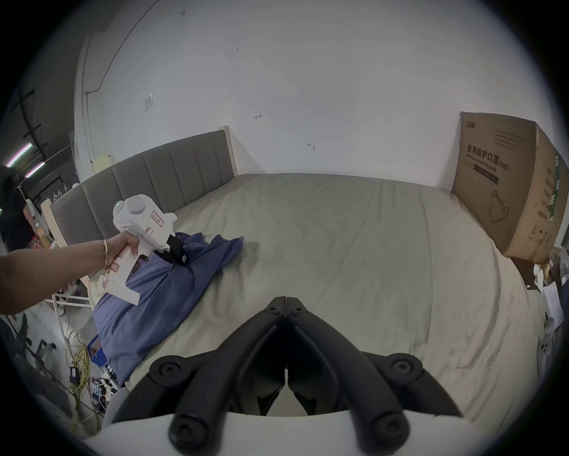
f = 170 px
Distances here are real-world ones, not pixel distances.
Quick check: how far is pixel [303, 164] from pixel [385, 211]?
63.9 centimetres
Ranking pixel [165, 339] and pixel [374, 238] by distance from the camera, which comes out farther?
pixel [374, 238]
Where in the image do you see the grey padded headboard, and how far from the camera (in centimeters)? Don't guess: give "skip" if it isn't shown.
[154, 176], 62.6 centimetres
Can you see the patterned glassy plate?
no
